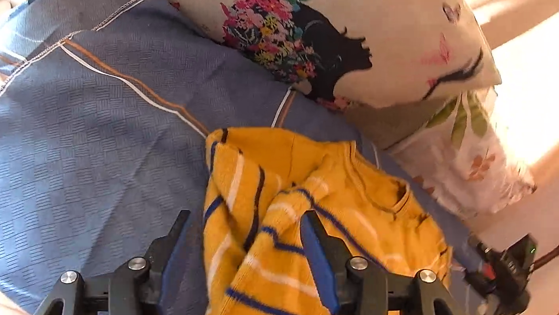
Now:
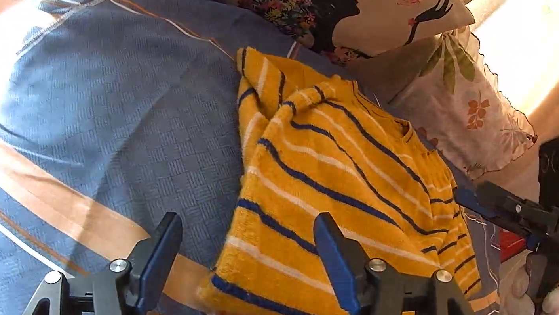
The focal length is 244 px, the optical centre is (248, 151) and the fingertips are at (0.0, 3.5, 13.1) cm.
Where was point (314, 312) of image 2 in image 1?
out of view
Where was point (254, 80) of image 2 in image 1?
[224, 188]
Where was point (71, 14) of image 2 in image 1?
[14, 78]
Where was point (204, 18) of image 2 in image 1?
[175, 71]
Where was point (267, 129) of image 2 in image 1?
[238, 275]
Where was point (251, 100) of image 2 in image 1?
[219, 218]
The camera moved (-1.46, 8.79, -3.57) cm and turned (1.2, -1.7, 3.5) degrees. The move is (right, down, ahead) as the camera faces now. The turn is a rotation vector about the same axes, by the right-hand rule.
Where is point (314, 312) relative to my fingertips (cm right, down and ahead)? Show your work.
Match in image 1: out of view, so can't triangulate
Depth ≈ 12.1 cm
Right of the camera ≈ 4.0 cm
Down from the camera ≈ 9.8 cm
From the fingertips = (right, down, depth) - fingertips = (4.0, 9.8, 12.1) - (0.0, 3.5, 13.1) = (4.0, 6.3, -1.0) cm
Would the fingertips close on that exact spot? no
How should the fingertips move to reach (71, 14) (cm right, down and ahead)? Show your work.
Match in image 1: (14, 78)
Lens distortion: too large to triangulate
Depth ≈ 16.4 cm
Right of the camera ≈ -17.4 cm
Down from the camera ≈ -13.5 cm
From the fingertips = (right, down, depth) - fingertips = (-17.4, -13.5, 16.4) - (0.0, 3.5, 13.1) = (-17.4, -17.0, 3.3) cm
Would the fingertips close on that exact spot? no
